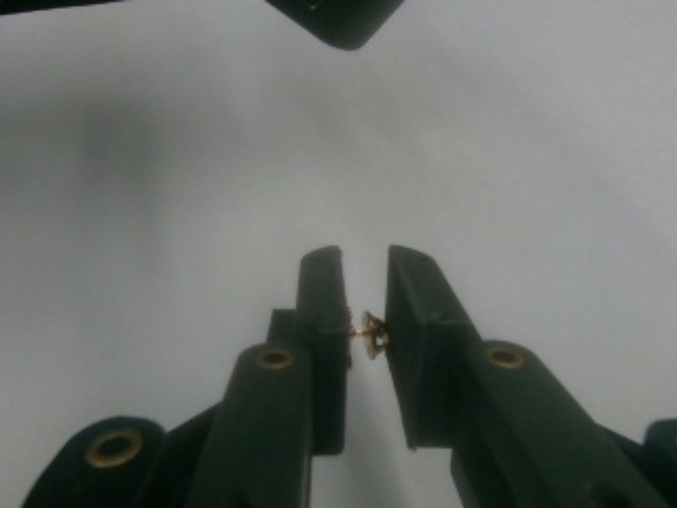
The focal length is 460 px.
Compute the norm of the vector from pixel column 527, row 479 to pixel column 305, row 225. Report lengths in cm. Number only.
12.5
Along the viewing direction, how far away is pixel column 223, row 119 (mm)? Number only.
202
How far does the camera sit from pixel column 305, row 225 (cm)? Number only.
16.6
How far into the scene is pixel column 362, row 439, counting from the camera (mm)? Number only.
123
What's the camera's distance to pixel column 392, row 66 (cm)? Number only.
22.5
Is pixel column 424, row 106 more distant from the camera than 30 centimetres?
No.
